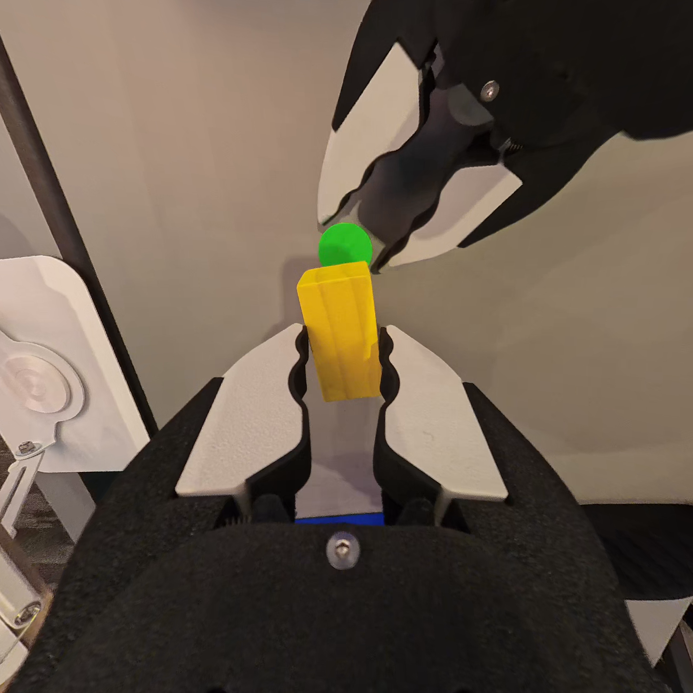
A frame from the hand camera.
camera distance difference the spot at (367, 415) vs the yellow arch block located at (343, 337):
0.15 meters
far object the spot at (423, 632) vs the green pillar located at (345, 245):
The green pillar located at (345, 245)
closer one (the spot at (685, 173), the spot at (68, 301)):
The spot at (685, 173)
farthest of the spot at (72, 349) and the spot at (29, 161):
The spot at (72, 349)
range to the spot at (627, 197):
0.20 meters
